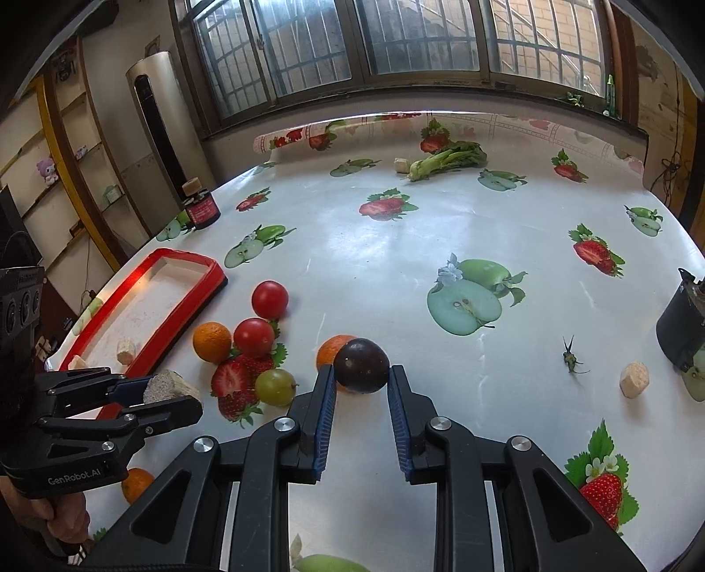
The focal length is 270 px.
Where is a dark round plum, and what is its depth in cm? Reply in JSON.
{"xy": [361, 364], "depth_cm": 11.2}
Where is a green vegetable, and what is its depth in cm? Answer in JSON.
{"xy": [461, 153], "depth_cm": 37.2}
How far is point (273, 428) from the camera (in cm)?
7.5
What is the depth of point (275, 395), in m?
0.16
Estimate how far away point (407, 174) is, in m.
0.40
